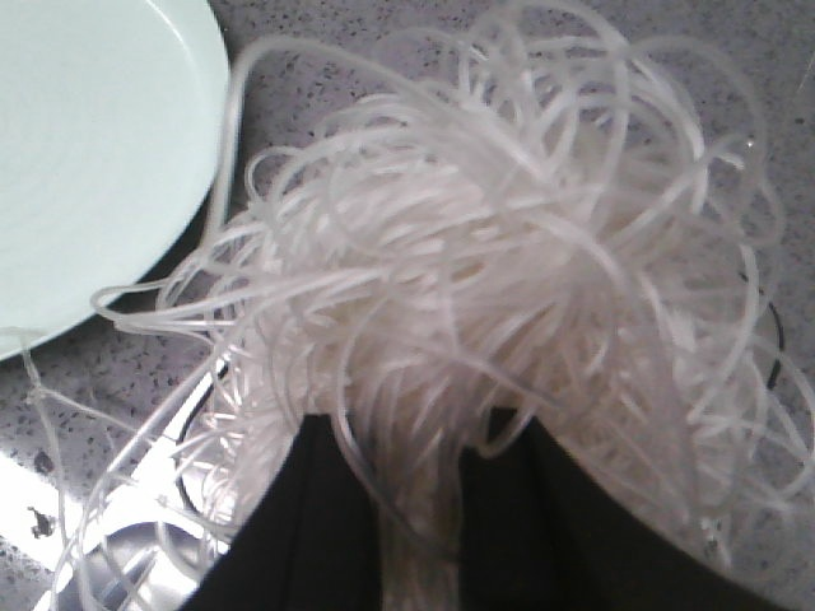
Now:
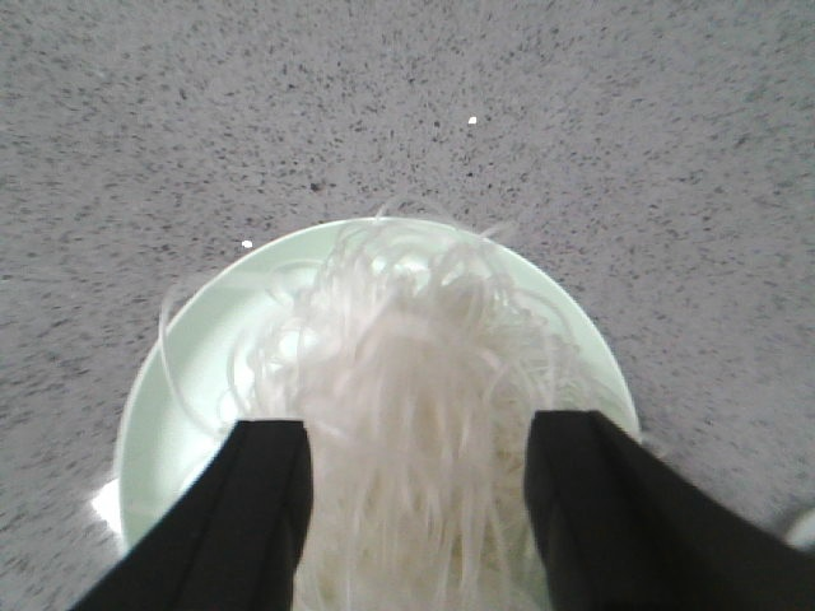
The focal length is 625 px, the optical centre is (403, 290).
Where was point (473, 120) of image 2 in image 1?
out of view
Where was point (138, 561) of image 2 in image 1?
on the gripper
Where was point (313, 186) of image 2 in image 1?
out of view
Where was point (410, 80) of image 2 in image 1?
out of view
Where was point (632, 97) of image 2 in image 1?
out of view
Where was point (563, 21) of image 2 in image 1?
out of view
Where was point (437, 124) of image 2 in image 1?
out of view
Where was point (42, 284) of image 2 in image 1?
out of view
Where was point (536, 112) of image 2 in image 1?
out of view
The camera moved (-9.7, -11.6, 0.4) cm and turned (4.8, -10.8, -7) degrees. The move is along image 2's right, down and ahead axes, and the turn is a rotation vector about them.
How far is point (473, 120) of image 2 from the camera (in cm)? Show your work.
Match in image 1: out of view, so can't triangulate
Depth ~ 29.5 cm
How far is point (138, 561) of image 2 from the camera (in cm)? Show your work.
Match in image 1: it moves with the camera, so can't triangulate
Depth ~ 7.4 cm
